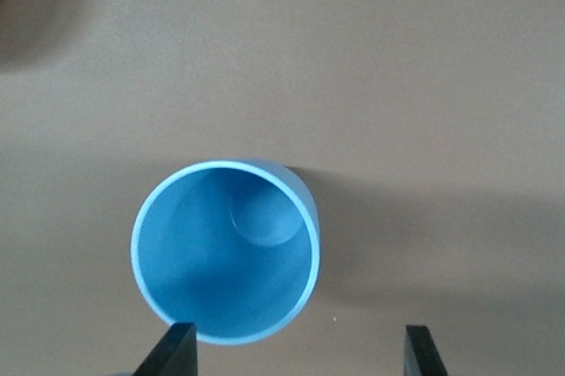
Operator: Test item: indicate whether the light-blue cup is located left or right of the gripper. Return JSON.
Robot: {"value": "left"}
Operator: how far do I still have to push forward to be even with the light-blue cup
(Unit: mm) Return JSON.
Robot: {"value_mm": 122}
